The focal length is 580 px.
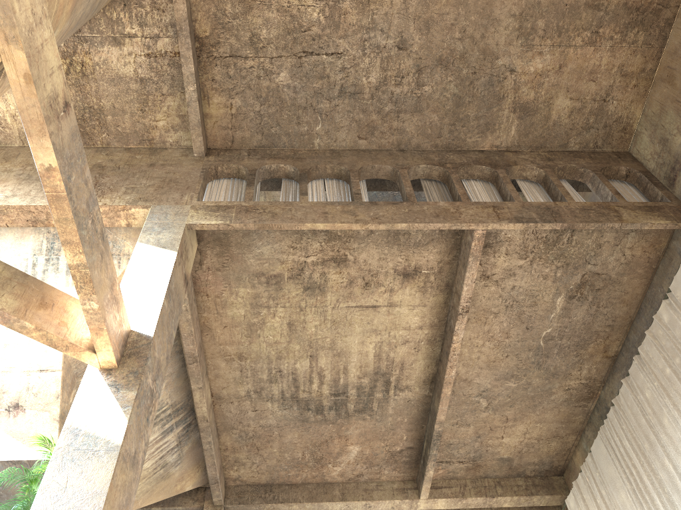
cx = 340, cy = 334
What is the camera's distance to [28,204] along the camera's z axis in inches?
351

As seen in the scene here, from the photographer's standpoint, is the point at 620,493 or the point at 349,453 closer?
the point at 620,493

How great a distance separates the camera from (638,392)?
10.7 m

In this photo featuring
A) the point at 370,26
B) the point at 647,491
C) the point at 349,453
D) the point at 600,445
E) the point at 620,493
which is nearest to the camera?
the point at 370,26

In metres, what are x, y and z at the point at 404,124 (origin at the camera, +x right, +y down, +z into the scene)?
(1.17, -3.82, 10.66)

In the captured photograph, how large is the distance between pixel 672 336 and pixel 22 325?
949 cm

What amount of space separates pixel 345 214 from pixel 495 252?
2.76 m

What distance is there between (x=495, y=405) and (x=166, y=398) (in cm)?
675

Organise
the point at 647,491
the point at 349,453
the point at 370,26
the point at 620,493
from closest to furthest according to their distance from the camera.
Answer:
the point at 370,26
the point at 647,491
the point at 620,493
the point at 349,453

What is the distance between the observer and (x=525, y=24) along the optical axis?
9.69 meters

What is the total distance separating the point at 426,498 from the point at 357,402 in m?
3.26

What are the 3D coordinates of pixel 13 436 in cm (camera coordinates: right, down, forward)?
(-472, 148, 843)

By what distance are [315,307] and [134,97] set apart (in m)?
4.78

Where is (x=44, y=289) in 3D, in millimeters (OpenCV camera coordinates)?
(-3144, -475, 6201)

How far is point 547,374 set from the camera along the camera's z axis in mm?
11947

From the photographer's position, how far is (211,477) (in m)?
12.6

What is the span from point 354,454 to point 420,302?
4430mm

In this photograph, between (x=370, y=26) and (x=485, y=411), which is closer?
(x=370, y=26)

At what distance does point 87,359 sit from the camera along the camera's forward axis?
6.14m

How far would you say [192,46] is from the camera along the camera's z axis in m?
9.37

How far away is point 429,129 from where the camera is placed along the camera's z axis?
35.3 ft

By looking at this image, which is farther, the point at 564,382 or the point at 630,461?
the point at 564,382

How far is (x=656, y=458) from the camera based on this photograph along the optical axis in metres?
10.1
